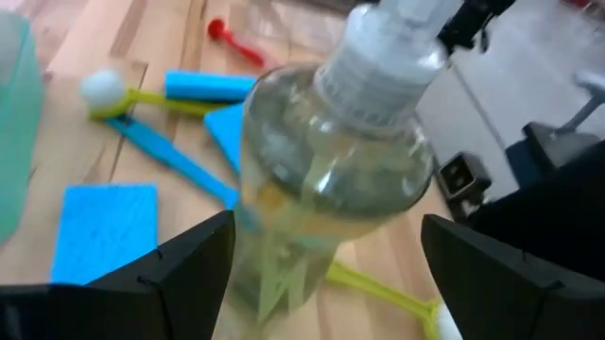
- jaw tip to the red brush distance: 41.1 centimeters
- the blue sponge at (108, 227) separation from fingertips: 20.4 centimeters
